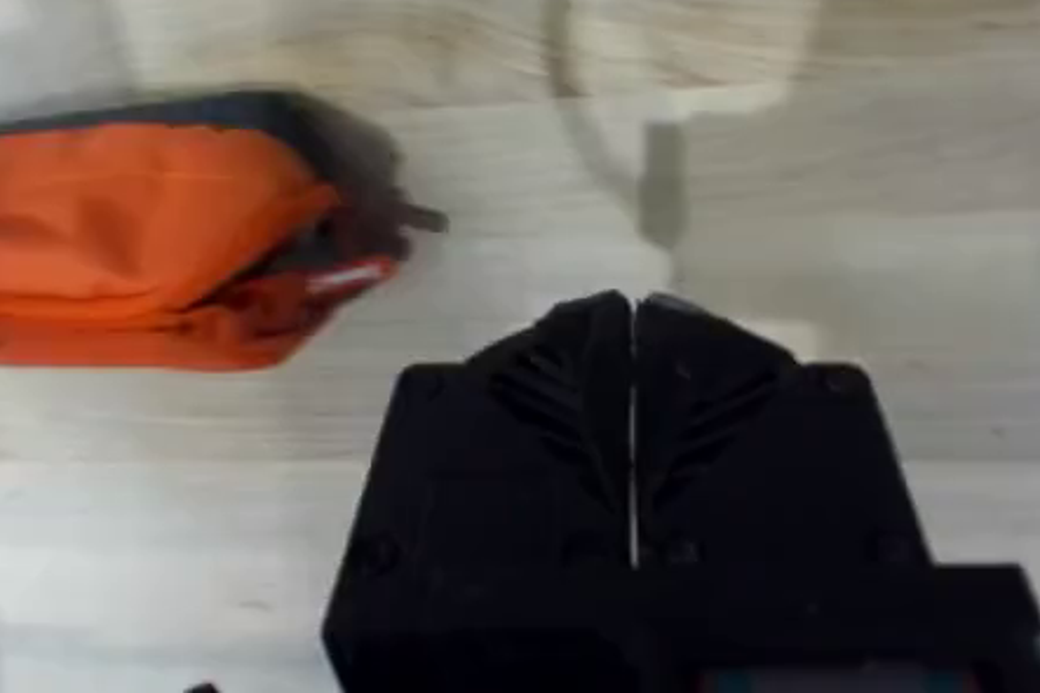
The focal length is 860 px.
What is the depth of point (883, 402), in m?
0.291
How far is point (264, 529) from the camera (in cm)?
36.0
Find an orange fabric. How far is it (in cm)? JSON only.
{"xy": [90, 226], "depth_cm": 23.1}
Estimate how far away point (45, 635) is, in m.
0.407
